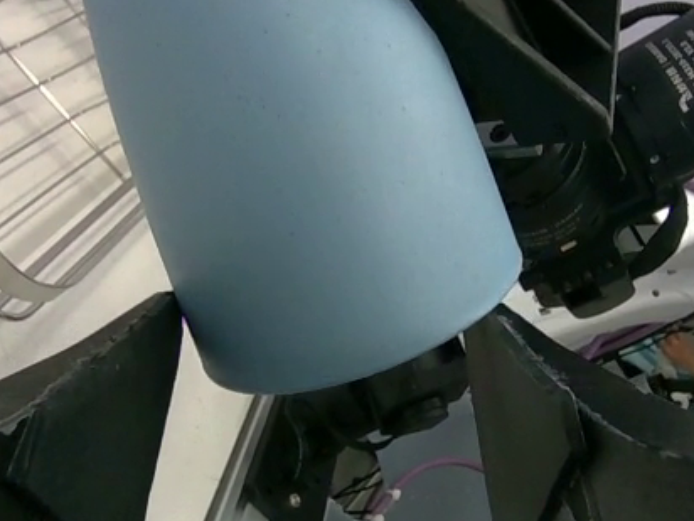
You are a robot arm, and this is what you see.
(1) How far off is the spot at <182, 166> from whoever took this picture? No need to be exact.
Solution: Close to 117 mm.
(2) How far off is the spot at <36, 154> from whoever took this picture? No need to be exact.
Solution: Close to 446 mm.
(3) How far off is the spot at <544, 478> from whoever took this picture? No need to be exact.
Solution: Close to 98 mm.
